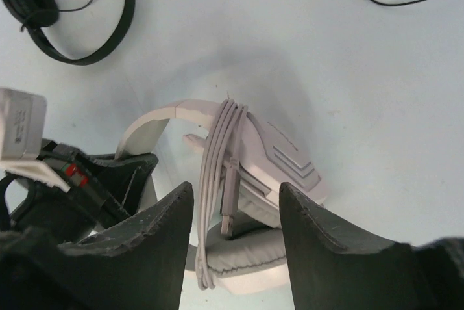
In a camera frame with z pointing forward, is the z-offset from the white headset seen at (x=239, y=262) to the black on-ear headphones positive or negative?
a. negative b. positive
b
If the black on-ear headphones slid a bit rightward in the camera's view, would the room between it and the gripper become smaller or larger?
a. larger b. smaller
b
Would moving the gripper rightward in the image take it from the white headset toward the black on-ear headphones?
a. yes b. no
b
Viewing this photo on a small screen that starts at the top and scrolls down, which of the white headset or the black on-ear headphones comes into view first?
a. the white headset b. the black on-ear headphones
b
